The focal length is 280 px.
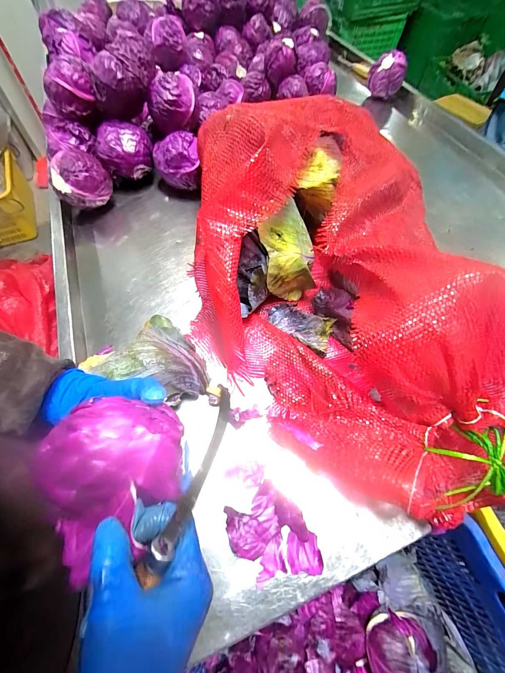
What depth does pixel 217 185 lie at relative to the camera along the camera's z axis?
47.0 centimetres

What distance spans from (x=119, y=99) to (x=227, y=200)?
1.610 feet

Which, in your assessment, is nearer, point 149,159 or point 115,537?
point 115,537

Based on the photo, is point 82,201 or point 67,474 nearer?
point 67,474

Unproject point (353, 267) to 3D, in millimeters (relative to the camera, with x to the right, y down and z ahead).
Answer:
(142, -96, 398)

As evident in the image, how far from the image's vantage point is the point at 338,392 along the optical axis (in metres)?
0.40

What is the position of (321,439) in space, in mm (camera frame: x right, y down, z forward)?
(91, 135, 371)

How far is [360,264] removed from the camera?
0.39 metres

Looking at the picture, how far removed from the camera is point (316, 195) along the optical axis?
0.51m

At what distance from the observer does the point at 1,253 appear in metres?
1.85

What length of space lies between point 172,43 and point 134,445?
4.334ft

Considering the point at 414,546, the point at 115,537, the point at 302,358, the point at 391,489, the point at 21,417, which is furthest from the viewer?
the point at 414,546

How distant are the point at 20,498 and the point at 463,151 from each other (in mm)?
1371

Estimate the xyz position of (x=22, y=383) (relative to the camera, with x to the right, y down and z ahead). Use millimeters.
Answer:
(-230, 47, 283)

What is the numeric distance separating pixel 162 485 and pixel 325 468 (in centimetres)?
21.6

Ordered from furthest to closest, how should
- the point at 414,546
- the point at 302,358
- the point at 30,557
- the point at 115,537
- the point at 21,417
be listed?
1. the point at 414,546
2. the point at 302,358
3. the point at 21,417
4. the point at 30,557
5. the point at 115,537

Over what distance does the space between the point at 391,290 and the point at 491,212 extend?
0.67 metres

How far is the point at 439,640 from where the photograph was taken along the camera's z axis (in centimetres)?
55.0

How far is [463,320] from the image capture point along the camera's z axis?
31.3 cm

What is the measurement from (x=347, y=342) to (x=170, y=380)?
0.30m

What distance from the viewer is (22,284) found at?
1.32m

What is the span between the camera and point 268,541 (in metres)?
0.33

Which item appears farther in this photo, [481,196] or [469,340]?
[481,196]
